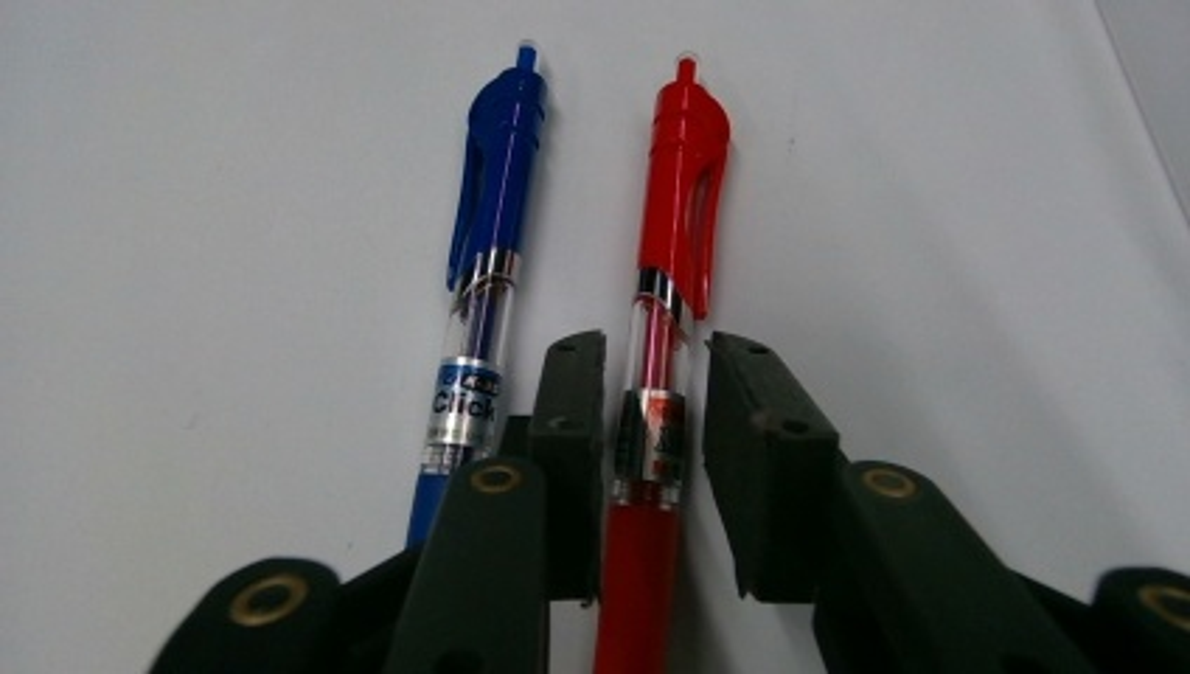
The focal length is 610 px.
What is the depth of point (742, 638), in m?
0.101
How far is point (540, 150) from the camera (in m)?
0.135
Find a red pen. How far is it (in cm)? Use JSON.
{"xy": [691, 127], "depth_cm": 12.3}
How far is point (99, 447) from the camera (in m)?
0.119
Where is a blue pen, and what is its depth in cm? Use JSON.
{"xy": [506, 116], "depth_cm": 12.7}
